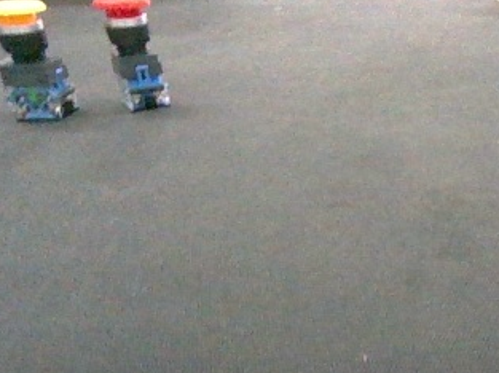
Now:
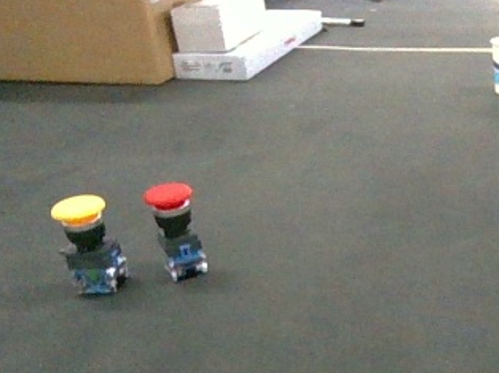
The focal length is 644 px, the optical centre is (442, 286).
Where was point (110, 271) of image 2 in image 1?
[55, 93]
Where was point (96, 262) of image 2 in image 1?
[36, 77]
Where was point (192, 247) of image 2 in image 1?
[150, 70]
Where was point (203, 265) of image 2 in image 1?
[165, 98]
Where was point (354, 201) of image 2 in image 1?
[342, 64]
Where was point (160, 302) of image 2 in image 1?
[111, 125]
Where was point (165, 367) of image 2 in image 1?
[108, 169]
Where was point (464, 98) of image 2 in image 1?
[463, 3]
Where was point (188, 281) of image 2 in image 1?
[147, 111]
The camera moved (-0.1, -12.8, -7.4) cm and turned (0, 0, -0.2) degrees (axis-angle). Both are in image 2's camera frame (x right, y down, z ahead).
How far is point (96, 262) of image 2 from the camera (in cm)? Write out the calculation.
In image 1: (36, 77)
Lens distortion: small
Without the rotation = (36, 77) rotated by (0, 0, 0.2) degrees = (37, 76)
Parallax in y = 76 - 262 = -186 px
Pixels from centre = 76 - 286 = -210 px
Depth = (focal length * move down - pixels from centre * move ahead) / parallax = (644 * (-12.8) - (-210) * (-7.4)) / (-186) = (-8243.2 - 1554) / (-186) = -9797.2 / (-186) = 52.7 cm
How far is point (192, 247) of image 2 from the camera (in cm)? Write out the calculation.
In image 1: (150, 70)
Lens distortion: small
Without the rotation = (150, 70) rotated by (0, 0, 0.2) degrees = (151, 69)
Parallax in y = 69 - 247 = -178 px
Pixels from centre = 69 - 286 = -217 px
Depth = (focal length * move down - pixels from centre * move ahead) / parallax = (644 * (-12.8) - (-217) * (-7.4)) / (-178) = (-8243.2 - 1605.8) / (-178) = -9849 / (-178) = 55.3 cm
